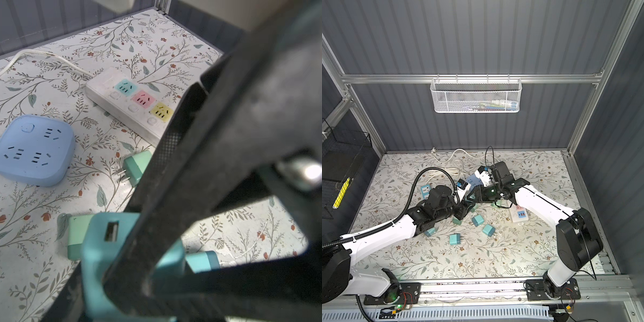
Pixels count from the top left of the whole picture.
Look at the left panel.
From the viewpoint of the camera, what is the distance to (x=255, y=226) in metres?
0.303

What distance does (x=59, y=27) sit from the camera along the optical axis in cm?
43.1

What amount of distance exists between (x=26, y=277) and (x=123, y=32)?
21.46 inches

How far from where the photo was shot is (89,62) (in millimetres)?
391

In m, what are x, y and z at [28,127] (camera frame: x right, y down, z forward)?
(-0.200, -0.048, 0.244)

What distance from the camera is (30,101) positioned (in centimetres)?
30.1

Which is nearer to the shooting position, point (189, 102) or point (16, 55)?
point (189, 102)

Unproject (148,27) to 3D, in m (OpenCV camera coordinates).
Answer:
(-0.040, -0.360, 0.523)

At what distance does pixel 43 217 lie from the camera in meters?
0.222

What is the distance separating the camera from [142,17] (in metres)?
0.546

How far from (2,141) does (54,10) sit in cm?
36.0

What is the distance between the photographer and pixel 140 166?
10.57 inches

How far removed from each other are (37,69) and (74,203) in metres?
0.292

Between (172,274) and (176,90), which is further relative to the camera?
(176,90)

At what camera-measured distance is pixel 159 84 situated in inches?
16.21

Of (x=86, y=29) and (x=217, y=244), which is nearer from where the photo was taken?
(x=217, y=244)

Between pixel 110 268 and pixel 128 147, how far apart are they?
0.859 ft

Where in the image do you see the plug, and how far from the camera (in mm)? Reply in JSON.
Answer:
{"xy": [104, 251], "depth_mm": 64}
